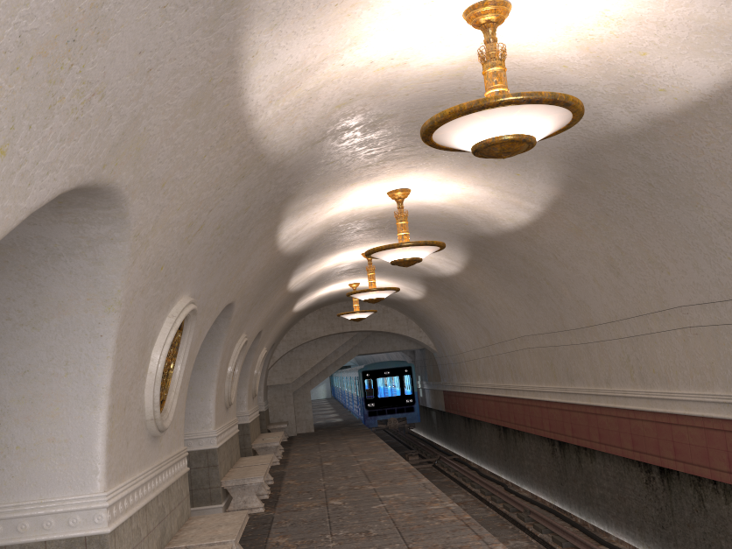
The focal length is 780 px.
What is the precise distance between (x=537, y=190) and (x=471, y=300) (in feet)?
24.5

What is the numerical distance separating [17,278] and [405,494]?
25.6 ft

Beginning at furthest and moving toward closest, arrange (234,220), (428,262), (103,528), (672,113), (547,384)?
1. (428,262)
2. (547,384)
3. (234,220)
4. (672,113)
5. (103,528)

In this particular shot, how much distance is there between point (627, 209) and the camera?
7929mm

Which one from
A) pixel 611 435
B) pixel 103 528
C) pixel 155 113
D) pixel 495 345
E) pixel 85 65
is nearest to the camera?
pixel 85 65

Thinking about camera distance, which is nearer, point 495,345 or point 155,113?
point 155,113

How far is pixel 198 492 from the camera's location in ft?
35.5

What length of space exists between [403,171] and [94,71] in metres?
5.97

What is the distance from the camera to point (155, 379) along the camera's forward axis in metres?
6.19

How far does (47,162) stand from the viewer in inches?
118

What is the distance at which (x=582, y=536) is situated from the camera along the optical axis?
11.8 metres

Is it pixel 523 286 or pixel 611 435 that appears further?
pixel 523 286

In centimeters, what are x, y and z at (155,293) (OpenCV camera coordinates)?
(-152, 14, 562)

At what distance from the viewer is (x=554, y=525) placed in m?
12.0

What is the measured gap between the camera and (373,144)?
7.39m

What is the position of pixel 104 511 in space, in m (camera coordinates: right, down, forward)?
(-1.69, 1.53, 4.99)

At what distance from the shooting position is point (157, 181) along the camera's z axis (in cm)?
436

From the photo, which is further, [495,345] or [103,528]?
[495,345]

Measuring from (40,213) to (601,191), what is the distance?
5.67 meters

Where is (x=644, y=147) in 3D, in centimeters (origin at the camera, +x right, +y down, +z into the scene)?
(238, -109, 667)

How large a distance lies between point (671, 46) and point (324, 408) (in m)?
39.1

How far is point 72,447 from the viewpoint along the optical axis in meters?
5.03

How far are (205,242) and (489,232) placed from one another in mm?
5823
